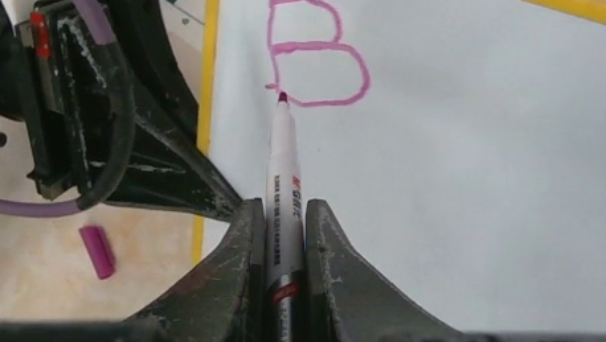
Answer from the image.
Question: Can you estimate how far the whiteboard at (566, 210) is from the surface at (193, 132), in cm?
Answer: ~17.1 centimetres.

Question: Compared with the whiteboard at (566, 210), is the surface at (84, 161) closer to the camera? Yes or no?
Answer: No.

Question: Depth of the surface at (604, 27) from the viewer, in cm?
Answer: ~17.4 centimetres.

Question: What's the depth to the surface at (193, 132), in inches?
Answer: ~11.1 inches.

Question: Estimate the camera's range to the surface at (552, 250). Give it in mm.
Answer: ~218 millimetres.

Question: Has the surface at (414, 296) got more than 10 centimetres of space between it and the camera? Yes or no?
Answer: Yes.

